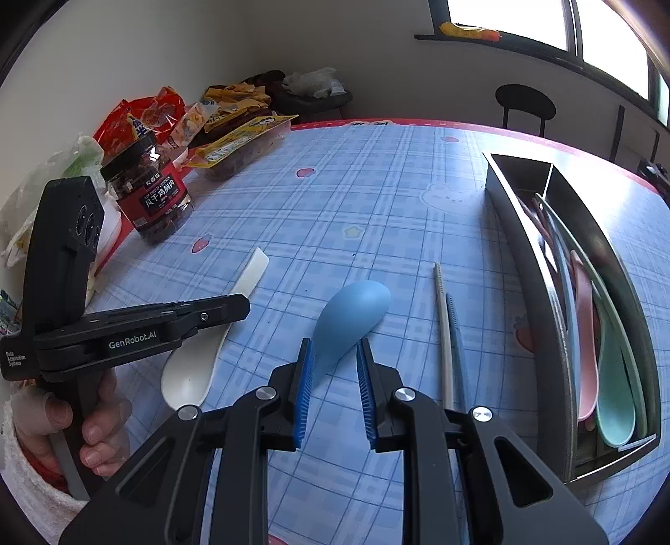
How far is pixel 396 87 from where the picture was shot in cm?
86.4

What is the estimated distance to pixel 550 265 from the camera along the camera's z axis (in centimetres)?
15.7

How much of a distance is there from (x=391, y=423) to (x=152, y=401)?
0.632 ft

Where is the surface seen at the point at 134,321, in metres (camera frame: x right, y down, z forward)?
(-0.092, 0.020, 0.092)

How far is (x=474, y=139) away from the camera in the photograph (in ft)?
1.031

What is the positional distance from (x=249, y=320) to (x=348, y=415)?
0.102 m

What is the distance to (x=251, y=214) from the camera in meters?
0.280

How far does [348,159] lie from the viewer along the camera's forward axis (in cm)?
32.2

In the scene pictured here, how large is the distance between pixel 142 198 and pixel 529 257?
400mm

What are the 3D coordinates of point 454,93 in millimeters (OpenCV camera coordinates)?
(510, -778, 788)

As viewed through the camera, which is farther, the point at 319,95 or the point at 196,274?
the point at 319,95

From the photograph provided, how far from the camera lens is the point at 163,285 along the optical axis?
0.238m

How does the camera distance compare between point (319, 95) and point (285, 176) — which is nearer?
point (285, 176)

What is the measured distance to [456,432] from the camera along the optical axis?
0.061m

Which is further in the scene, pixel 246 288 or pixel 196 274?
pixel 196 274

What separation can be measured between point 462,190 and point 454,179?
2.4cm

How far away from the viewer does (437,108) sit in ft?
2.865

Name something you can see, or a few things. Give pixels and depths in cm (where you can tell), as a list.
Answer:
- green spoon (613,394)
- blue spoon (349,312): 15.3 cm
- long metal tray (540,293): 11.9 cm
- pink spoon (586,335)
- black stool (525,102)
- red-labelled jar (157,190): 26.0 cm
